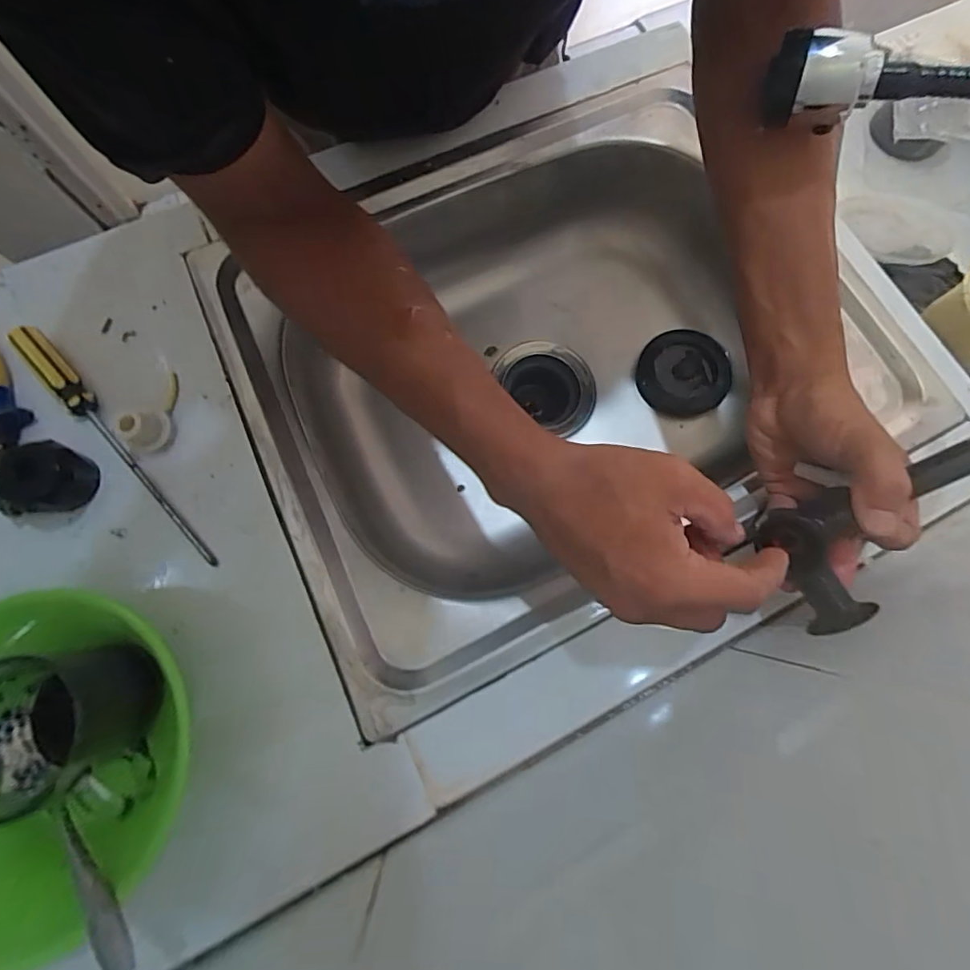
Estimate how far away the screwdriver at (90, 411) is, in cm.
37.3
